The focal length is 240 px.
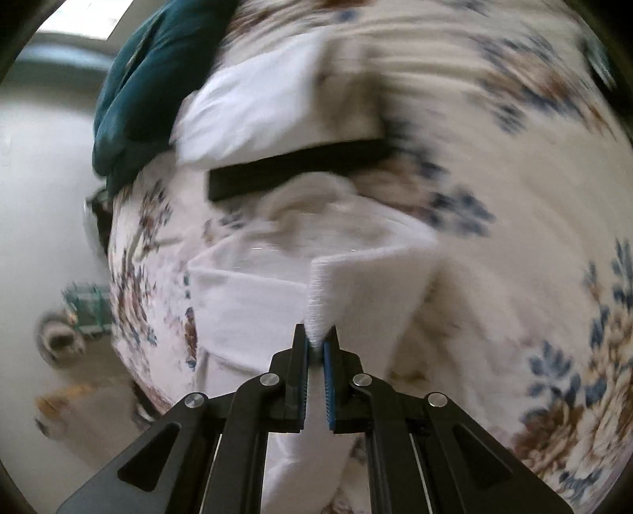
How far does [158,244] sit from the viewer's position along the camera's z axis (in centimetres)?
49.0

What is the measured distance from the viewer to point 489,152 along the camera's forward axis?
0.20m

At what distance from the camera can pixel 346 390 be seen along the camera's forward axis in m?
0.08

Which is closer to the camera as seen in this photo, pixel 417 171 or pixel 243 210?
pixel 417 171

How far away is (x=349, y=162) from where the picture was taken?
0.27 metres

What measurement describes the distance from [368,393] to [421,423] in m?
0.02

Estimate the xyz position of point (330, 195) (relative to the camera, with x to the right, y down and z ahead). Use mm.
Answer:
(20, -88, 277)

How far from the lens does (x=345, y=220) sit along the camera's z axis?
272 millimetres

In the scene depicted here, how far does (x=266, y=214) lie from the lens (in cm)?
31.6

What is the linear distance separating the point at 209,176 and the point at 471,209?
15.10 inches

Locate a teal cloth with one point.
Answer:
(139, 83)

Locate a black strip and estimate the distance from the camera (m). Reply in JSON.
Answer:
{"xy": [293, 166], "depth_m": 0.289}

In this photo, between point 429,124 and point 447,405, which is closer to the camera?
point 447,405

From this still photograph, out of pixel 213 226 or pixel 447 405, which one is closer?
pixel 447 405

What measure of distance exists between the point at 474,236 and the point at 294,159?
232 mm

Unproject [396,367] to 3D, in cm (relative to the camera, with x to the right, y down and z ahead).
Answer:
(8.8, 10.3, 23.1)

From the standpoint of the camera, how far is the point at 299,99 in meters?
0.19

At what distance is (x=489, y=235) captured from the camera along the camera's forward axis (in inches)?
7.94

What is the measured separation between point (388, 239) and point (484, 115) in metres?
0.21
